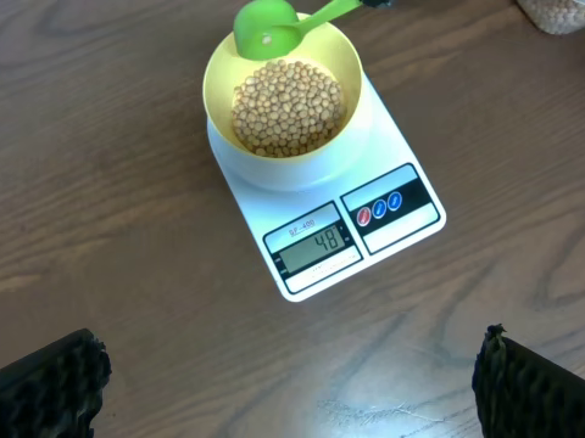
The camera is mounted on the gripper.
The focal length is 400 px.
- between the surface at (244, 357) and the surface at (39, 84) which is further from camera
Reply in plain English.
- The surface at (39, 84) is further away.
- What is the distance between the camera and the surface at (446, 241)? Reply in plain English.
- Roughly 33.6 centimetres.
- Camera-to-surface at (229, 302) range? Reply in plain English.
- Estimated at 34.2 centimetres.
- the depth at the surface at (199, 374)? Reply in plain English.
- It's 33.2 centimetres away.
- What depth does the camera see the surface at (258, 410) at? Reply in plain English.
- It's about 32.2 centimetres away.
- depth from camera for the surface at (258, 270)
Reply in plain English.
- Roughly 34.6 centimetres from the viewpoint.
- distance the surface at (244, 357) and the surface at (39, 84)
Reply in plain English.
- About 34.5 centimetres apart.
